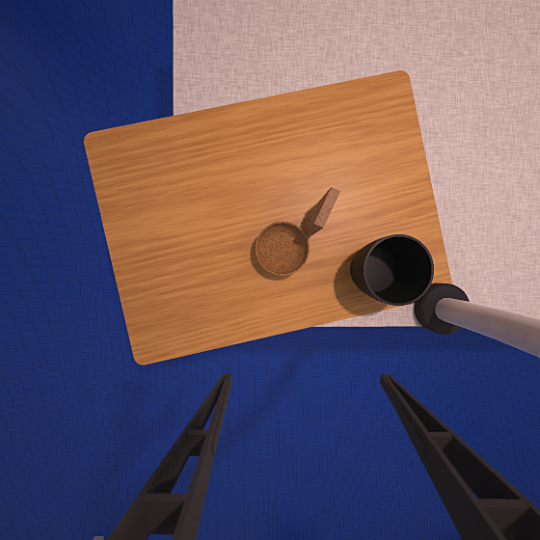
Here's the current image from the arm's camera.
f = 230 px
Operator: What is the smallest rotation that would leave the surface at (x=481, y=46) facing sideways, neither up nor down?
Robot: 90°
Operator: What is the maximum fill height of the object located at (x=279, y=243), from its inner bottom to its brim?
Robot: 2.1 cm
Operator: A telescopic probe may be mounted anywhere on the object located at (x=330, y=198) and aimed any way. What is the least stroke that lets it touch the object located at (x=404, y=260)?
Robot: 7.5 cm
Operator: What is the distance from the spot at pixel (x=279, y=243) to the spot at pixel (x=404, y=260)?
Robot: 21.7 cm
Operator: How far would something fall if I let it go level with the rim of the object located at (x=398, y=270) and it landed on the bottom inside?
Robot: 7.6 cm
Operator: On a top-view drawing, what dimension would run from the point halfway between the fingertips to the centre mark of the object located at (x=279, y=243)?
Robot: 8.2 cm
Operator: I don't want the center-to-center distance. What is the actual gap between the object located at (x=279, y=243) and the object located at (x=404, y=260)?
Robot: 7.6 cm
